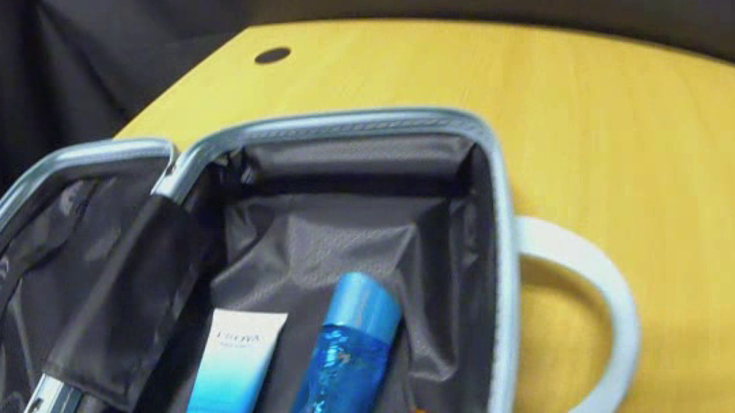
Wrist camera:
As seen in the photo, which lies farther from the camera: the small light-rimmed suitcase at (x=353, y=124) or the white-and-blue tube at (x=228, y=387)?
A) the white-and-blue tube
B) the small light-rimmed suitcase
B
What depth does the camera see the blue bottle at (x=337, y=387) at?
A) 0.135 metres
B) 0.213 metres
B
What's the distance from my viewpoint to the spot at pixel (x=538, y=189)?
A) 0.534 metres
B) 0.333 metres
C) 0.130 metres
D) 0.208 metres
B
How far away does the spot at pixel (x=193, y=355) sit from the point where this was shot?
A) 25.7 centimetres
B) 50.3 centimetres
A
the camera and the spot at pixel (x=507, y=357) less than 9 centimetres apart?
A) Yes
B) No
B
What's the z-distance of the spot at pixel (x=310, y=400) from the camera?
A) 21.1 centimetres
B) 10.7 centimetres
A
